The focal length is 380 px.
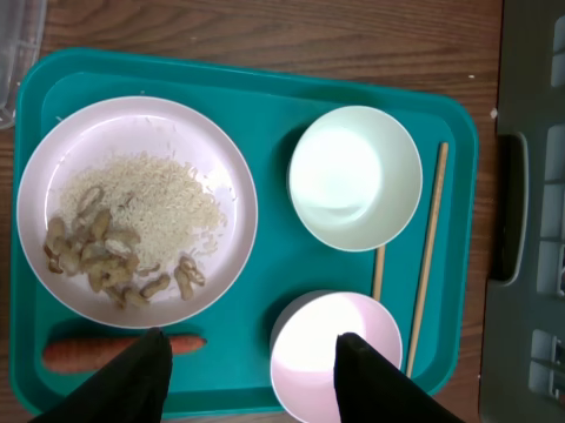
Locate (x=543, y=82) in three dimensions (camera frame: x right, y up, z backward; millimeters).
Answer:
(237, 117, -364)

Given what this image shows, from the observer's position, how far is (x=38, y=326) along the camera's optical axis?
0.973 feet

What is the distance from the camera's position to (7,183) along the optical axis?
0.29 m

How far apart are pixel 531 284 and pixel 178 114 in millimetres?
364

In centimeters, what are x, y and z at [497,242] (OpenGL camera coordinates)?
(22.9, -3.4, -42.5)

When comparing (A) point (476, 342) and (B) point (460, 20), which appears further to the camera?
(A) point (476, 342)

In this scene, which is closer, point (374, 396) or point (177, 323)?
point (374, 396)

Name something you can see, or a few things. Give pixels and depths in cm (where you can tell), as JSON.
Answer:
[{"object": "white plate", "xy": [137, 212], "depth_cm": 29.6}, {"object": "carrot", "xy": [106, 350]}, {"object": "white bowl", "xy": [354, 176], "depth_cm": 36.6}, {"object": "pale pink bowl", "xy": [330, 346]}]

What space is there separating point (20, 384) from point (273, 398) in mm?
214

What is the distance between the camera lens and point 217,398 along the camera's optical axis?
1.117ft

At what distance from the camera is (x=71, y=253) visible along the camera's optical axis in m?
0.29

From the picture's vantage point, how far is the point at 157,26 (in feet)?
1.02

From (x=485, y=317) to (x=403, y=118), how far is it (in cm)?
23.5

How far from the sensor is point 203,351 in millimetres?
339

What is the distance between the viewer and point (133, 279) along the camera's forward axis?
313mm

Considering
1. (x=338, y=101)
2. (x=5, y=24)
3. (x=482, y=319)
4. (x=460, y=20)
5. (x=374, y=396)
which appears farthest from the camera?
(x=482, y=319)

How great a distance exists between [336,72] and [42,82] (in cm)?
24.9

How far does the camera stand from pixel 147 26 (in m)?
0.31
